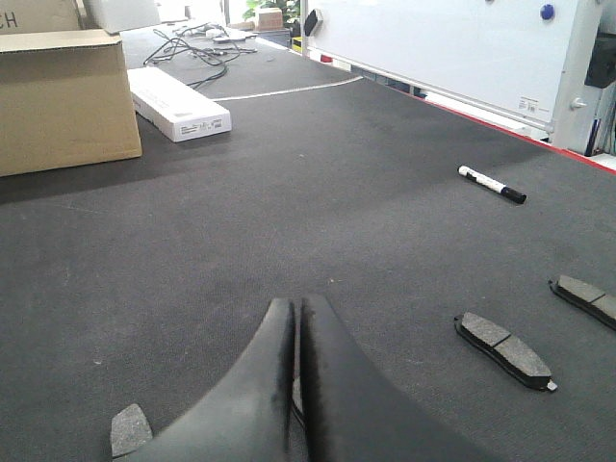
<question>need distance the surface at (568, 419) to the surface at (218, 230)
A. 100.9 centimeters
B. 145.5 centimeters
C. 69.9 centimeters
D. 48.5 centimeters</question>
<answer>D</answer>
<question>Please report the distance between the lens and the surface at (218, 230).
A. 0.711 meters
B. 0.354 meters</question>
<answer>A</answer>
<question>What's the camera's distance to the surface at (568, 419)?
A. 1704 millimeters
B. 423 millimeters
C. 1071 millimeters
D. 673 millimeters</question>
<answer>B</answer>
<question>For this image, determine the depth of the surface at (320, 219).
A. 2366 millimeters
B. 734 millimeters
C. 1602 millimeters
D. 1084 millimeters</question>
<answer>B</answer>
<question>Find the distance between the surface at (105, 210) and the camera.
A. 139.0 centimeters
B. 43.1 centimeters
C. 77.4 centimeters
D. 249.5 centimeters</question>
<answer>C</answer>
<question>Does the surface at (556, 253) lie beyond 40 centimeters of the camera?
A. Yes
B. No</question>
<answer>A</answer>
